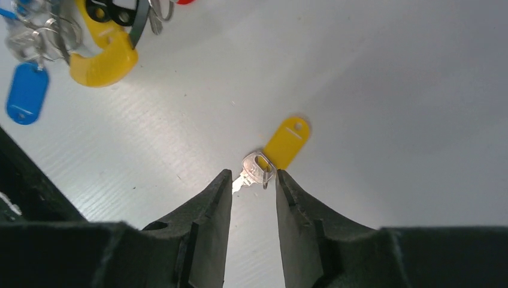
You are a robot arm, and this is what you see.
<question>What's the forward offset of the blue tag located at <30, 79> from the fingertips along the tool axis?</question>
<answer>7.9 centimeters along the approach axis.</answer>
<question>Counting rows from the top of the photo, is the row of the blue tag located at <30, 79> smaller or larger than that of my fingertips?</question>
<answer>The row number is smaller for the blue tag located at <30, 79>.</answer>
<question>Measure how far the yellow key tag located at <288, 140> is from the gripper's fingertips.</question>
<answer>The fingertips are 5.6 centimeters from the yellow key tag located at <288, 140>.</answer>
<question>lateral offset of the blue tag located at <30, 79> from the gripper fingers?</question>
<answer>My estimate is 16.7 centimeters to the left.</answer>
